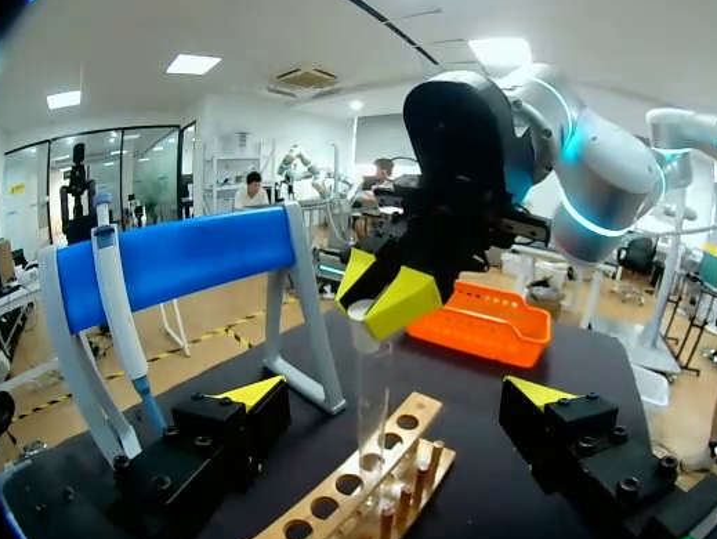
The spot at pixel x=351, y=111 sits 5.45 m from the camera.
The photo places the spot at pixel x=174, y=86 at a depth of 3.04 m.
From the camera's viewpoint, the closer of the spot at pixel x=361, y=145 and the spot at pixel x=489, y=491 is the spot at pixel x=489, y=491.
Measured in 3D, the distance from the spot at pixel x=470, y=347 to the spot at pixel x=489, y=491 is 0.30 m.
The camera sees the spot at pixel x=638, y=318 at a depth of 2.08 m.
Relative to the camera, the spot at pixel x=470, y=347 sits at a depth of 0.50 m.
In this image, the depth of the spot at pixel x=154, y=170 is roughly 4.42 m.
